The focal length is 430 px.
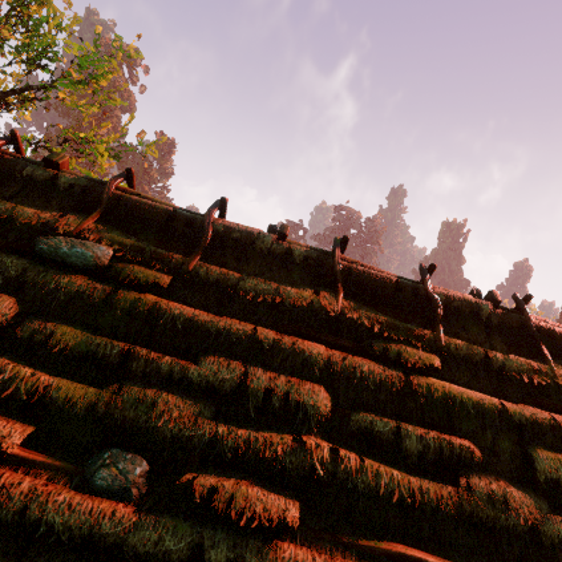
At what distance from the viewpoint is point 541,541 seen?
429cm

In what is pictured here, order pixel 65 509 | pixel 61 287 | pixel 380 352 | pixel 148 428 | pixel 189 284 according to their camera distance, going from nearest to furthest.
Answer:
pixel 65 509
pixel 148 428
pixel 61 287
pixel 380 352
pixel 189 284

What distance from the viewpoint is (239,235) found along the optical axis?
7287 millimetres

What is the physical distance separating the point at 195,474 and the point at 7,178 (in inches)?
234

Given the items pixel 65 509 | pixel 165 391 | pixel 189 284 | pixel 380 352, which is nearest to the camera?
pixel 65 509

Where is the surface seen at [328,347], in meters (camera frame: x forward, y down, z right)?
(5.96, 0.96, 0.69)

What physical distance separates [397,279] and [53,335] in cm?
543

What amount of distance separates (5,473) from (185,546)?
1652 millimetres

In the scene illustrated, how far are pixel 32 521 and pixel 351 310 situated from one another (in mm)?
4648

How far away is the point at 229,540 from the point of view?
3.48m

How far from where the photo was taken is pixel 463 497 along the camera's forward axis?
14.4 feet

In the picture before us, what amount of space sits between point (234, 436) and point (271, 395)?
71 centimetres

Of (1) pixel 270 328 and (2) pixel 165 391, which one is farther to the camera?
(1) pixel 270 328

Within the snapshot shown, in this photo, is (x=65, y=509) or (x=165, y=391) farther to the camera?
(x=165, y=391)

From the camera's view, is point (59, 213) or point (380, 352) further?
point (59, 213)

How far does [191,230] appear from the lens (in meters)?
7.19

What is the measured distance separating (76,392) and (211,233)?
3.61 m

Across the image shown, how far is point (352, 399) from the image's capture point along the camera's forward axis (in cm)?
524

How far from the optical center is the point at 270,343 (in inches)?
216

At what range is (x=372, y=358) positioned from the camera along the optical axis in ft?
19.7

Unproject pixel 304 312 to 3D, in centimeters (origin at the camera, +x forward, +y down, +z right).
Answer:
(636, 50, 37)

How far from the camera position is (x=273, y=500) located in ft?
12.4

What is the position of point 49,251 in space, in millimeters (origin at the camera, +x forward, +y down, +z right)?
(5796, -352, -3024)
